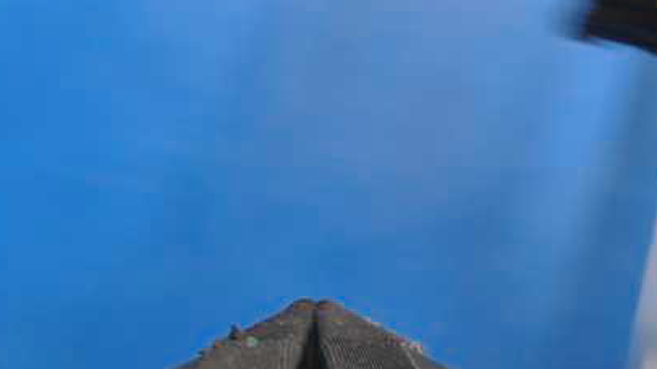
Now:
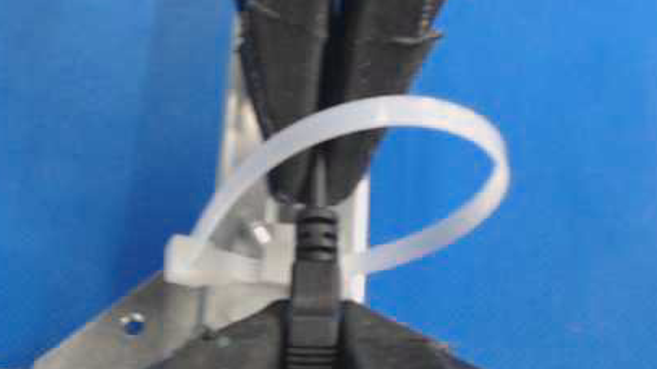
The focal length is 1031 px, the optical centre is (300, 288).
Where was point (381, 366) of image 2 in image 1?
on the gripper
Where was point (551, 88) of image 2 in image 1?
out of view
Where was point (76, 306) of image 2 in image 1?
out of view
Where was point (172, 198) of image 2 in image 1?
out of view
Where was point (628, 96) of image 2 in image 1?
out of view
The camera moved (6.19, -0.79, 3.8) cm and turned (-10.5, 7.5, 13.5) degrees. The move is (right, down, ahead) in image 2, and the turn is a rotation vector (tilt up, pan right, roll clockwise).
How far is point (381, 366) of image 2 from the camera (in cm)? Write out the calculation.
In image 1: it moves with the camera, so can't triangulate
Estimated depth ~ 11.3 cm
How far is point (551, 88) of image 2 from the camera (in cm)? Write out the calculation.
In image 1: out of view, so can't triangulate
Estimated depth ~ 23.8 cm
